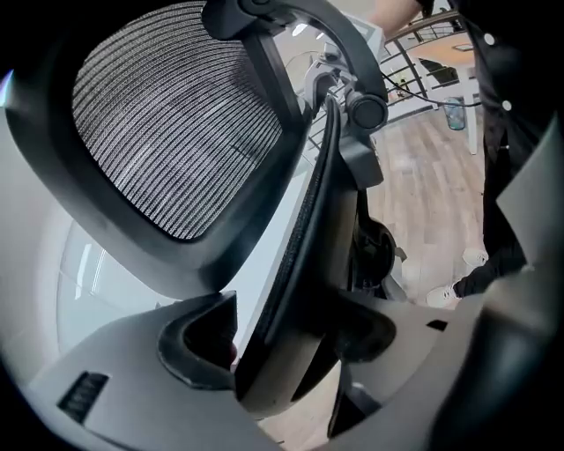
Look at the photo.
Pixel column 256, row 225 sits 14.4 centimetres from the camera.
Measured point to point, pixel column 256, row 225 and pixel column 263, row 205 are 2.4 centimetres apart.
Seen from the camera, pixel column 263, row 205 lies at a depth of 14.9 centimetres.
